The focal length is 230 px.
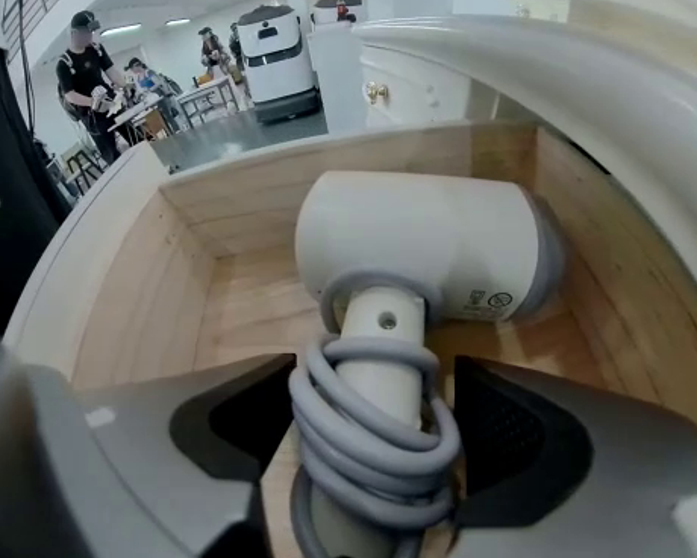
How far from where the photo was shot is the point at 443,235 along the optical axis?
0.268 feet

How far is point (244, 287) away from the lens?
16.3 centimetres

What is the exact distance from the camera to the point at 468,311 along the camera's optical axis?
10.3 cm

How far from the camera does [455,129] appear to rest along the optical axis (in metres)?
0.106

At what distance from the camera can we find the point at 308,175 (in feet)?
0.421

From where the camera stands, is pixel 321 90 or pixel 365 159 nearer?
pixel 365 159

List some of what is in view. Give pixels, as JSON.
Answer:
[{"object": "open pale wooden drawer", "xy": [141, 287]}, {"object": "grey coiled cord", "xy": [371, 438]}]

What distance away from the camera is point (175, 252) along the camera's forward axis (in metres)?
0.137

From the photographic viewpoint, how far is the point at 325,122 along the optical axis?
170.6cm

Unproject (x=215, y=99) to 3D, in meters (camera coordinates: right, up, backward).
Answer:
(-1.898, 2.354, -2.371)

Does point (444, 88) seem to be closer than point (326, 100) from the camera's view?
Yes

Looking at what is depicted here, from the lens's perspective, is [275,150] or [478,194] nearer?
[478,194]

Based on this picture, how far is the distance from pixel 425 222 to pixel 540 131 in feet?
0.358

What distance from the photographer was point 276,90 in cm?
164.8

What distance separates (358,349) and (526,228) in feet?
0.257

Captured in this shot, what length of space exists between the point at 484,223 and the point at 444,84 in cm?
13.5

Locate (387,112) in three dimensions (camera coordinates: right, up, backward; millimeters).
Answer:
(48, 227, -261)

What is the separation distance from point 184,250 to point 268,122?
2.391 m
